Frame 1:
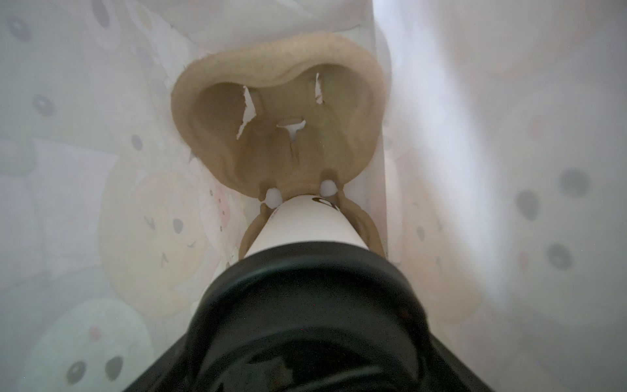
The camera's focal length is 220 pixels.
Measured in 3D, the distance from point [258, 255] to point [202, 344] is 0.03 meters.
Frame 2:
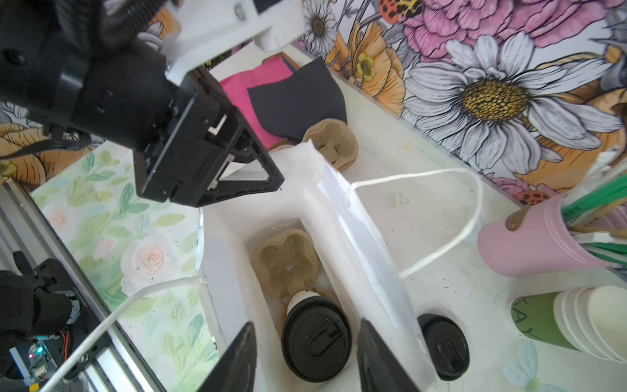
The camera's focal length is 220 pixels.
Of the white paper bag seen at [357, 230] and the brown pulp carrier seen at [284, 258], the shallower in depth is the white paper bag.
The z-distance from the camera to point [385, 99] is 0.59 meters.
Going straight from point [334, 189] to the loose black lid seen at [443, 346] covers 0.33 meters.
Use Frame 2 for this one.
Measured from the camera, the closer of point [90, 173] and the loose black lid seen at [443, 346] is the loose black lid seen at [443, 346].
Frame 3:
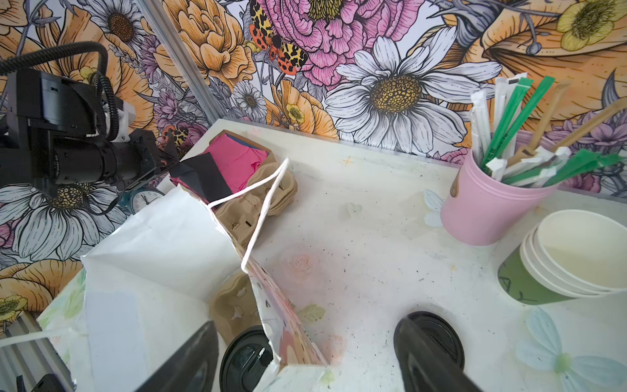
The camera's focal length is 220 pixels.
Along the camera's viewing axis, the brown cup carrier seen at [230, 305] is 0.40 meters out.
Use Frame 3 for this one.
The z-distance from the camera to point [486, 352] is 0.32 meters.
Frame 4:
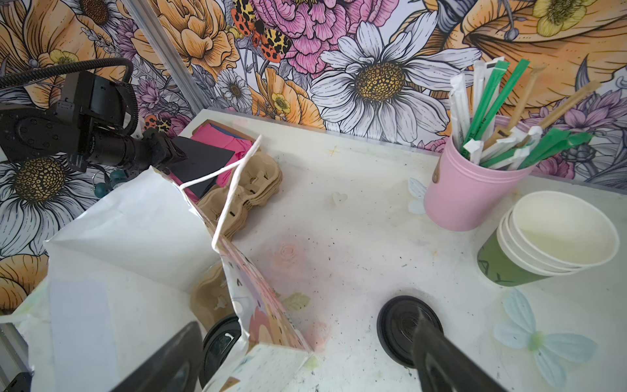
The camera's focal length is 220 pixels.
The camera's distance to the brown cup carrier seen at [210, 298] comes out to 0.38 meters.
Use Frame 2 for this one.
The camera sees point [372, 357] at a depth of 0.07 meters.
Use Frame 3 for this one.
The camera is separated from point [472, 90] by 0.39 meters.
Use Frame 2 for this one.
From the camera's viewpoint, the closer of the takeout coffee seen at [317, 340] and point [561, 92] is the takeout coffee seen at [317, 340].
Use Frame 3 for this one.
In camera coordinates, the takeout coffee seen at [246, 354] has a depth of 0.25 meters.
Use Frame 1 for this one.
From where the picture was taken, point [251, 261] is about 0.07 meters away.
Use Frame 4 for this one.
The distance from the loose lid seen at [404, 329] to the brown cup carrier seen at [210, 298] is 0.31 meters.
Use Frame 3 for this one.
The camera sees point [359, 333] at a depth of 0.37 meters.
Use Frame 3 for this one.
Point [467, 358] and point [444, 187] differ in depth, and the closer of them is point [467, 358].
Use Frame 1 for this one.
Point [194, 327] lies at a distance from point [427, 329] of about 0.07 meters.
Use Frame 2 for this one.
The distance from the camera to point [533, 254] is 0.35 meters.
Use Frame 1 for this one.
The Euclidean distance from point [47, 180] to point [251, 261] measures 0.25 meters.
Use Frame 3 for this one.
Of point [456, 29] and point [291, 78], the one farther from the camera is point [291, 78].
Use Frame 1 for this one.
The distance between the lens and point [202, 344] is 0.07 meters.
